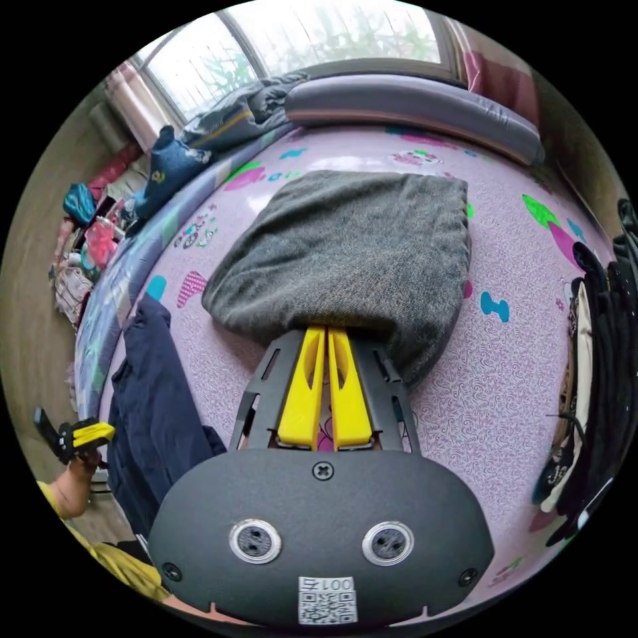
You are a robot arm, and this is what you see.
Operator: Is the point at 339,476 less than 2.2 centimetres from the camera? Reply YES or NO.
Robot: NO
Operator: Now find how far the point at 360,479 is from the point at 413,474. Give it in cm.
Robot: Close to 1.6 centimetres.
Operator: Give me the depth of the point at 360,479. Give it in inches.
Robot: That's 1.6 inches.
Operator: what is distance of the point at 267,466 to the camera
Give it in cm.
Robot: It's about 4.3 centimetres away.
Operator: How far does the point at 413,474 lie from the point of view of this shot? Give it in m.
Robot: The point at 413,474 sits about 0.041 metres away.
